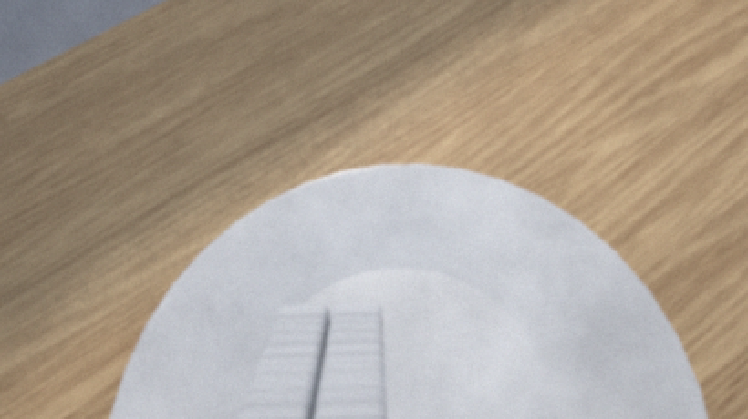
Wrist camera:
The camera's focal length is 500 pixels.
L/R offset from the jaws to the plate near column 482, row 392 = 6 cm to the right
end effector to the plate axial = 9 cm
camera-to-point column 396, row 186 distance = 26 cm
